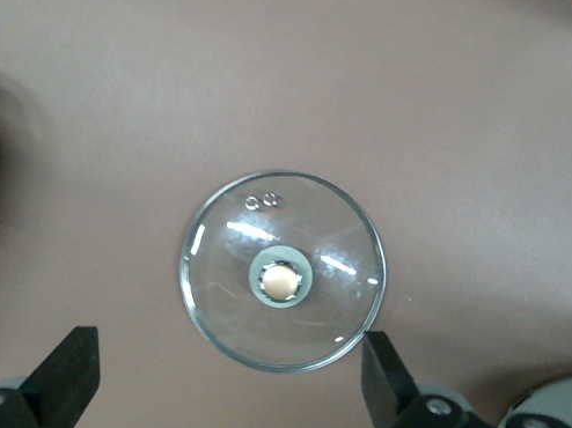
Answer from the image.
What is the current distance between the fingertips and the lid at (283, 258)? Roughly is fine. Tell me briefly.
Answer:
Around 13 inches, I'd say.
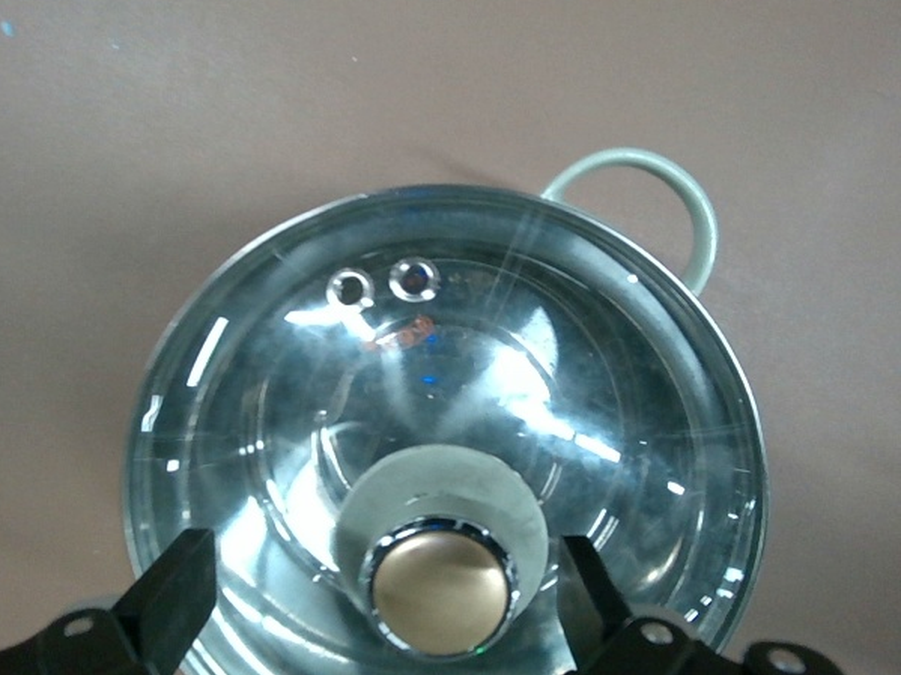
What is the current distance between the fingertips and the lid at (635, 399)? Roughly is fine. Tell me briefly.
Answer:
Around 5 inches, I'd say.
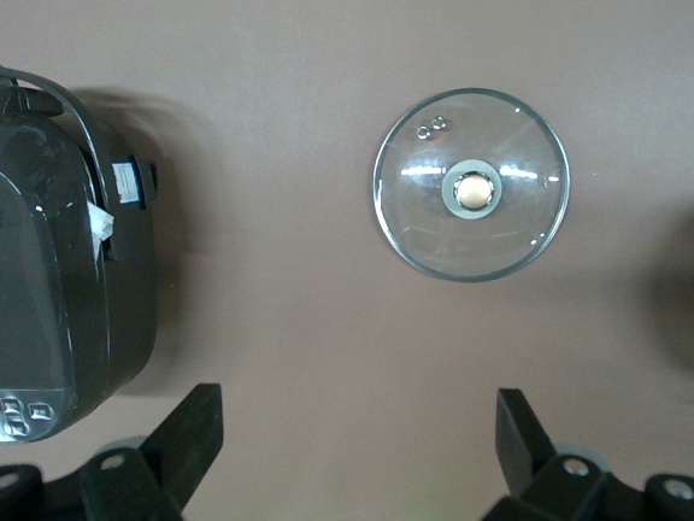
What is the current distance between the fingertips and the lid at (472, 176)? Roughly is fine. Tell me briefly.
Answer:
Around 16 inches, I'd say.
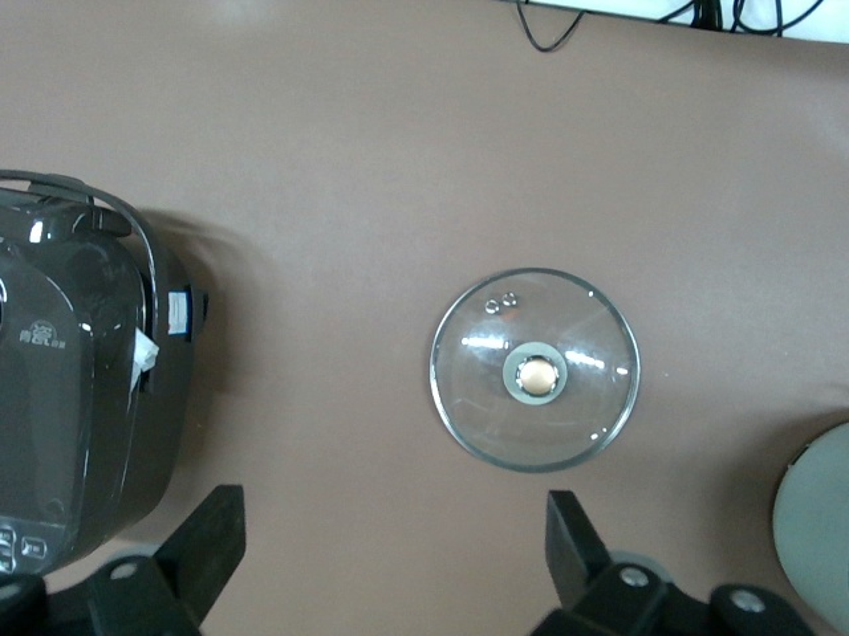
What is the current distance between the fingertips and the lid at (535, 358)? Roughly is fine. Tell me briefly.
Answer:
Around 16 inches, I'd say.
